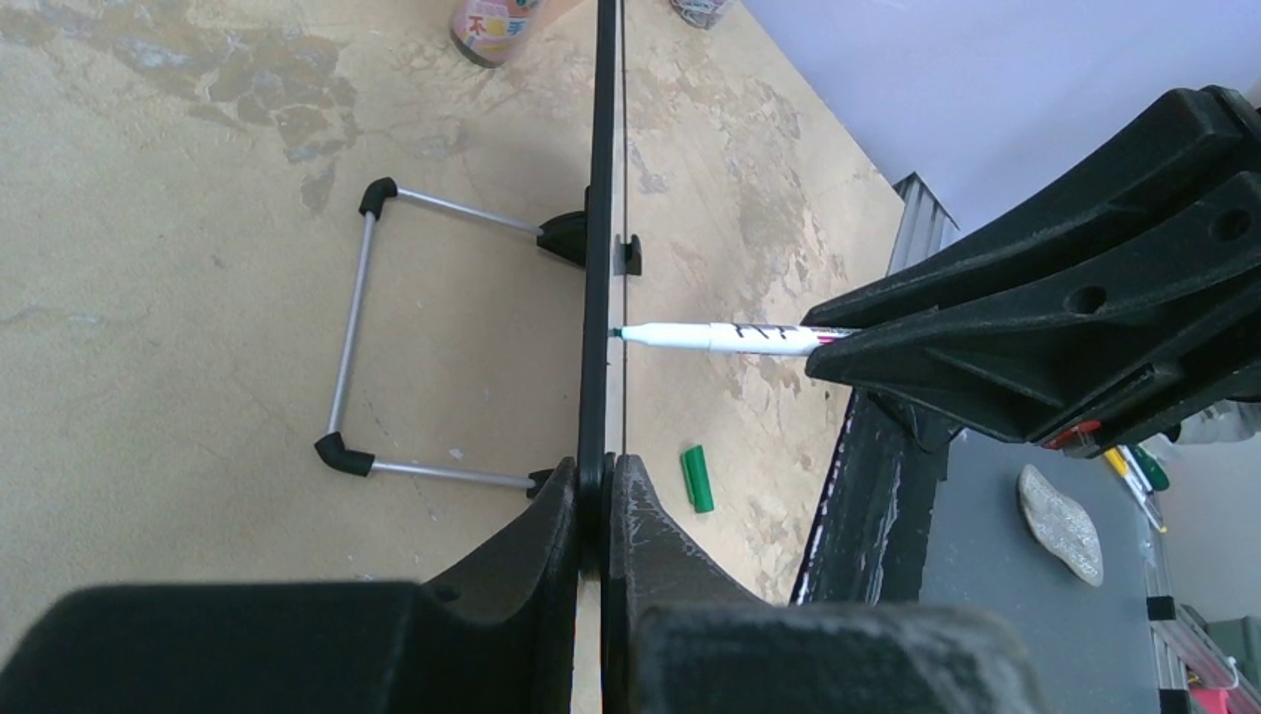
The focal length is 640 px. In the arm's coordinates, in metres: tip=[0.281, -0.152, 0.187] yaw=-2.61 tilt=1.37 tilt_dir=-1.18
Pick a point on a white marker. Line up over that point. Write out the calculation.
White marker: at (794, 341)
Going straight down, the gripper lands at: (391, 579)
Offset right in the image ~ 0.073 m
Offset up in the image ~ 0.059 m
Image right, in the arm's axes = (cos(yaw), sin(yaw)) = (cos(-2.61), sin(-2.61)) = (-0.862, -0.507)
Image up, in the arm's axes = (-sin(yaw), cos(yaw)) = (0.507, -0.862)
Move = offset right * image right + offset up * image up = 0.073 * (-0.862, -0.507) + 0.059 * (0.507, -0.862) = (-0.033, -0.088) m
Target = tip + move = (0.281, -0.152) + (-0.033, -0.088) = (0.248, -0.240) m
Length of the move = sqrt((-0.033)**2 + (-0.088)**2) = 0.094 m
Lined up before the move (within 0.02 m)? 0.094 >= 0.02, so no
